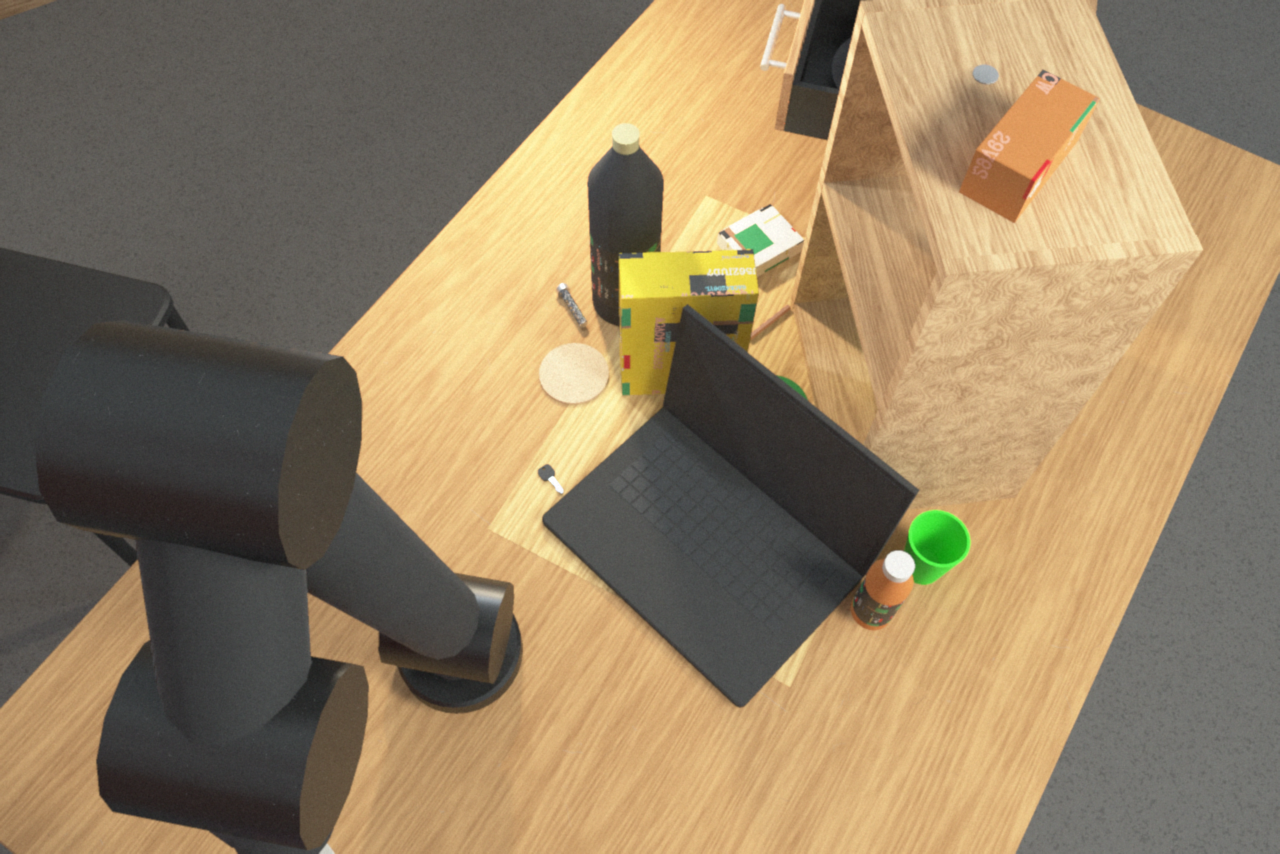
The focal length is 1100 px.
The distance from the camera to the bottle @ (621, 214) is 1.23 m.
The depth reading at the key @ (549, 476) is 1.33 m.
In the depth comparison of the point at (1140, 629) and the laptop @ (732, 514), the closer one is the laptop @ (732, 514).
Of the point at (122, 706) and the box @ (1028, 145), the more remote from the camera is the box @ (1028, 145).
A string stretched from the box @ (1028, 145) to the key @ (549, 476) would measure 0.68 m.
